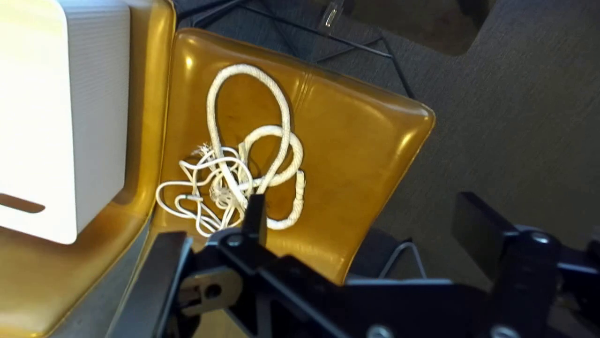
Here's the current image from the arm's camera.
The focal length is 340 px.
Distance from camera to the spot at pixel (x=510, y=160): does it exceed 40 inches? True or false?
True.
Find which of the spot at pixel (x=343, y=185) and the spot at pixel (x=550, y=134) lies farther from the camera.
The spot at pixel (x=550, y=134).
How far is the spot at pixel (x=431, y=92) away from the spot at pixel (x=343, y=185) (inches)? A rough figure will do. Spell it out.
Thirty-three inches.
